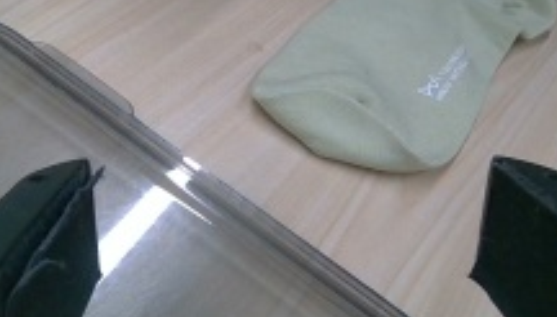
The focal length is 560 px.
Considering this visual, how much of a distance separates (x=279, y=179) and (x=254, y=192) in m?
0.011

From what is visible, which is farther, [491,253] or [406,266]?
[406,266]

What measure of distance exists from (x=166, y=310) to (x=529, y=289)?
9.1 centimetres

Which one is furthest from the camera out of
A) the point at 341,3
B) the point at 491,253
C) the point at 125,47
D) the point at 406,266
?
the point at 341,3

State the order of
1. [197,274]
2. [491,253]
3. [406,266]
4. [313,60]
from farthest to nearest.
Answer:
[313,60] > [406,266] > [197,274] > [491,253]

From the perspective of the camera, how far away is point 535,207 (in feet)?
0.285

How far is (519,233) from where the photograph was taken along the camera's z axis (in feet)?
0.296

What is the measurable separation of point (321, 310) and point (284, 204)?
0.036m

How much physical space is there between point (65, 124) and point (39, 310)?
4.31 inches

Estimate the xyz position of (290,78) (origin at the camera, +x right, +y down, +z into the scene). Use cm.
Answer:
(0.4, -3.0, 20.9)

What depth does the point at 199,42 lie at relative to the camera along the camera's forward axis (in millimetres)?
211

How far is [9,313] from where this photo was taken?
0.063 metres

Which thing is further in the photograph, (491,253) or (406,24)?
(406,24)

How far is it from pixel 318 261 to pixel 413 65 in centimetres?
10.8

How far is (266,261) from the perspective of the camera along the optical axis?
0.163 meters

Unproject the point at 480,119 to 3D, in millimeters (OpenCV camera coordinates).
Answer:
(81, -16, 231)

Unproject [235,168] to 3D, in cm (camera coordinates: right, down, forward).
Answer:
(-1.4, 0.3, 18.1)

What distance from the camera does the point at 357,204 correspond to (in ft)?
0.612

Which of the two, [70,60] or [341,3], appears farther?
[341,3]

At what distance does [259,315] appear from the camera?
0.153 metres

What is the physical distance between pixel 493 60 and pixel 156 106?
0.156m

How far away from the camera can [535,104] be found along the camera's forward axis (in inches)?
9.73

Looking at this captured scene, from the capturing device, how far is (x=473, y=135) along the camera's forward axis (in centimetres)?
22.4
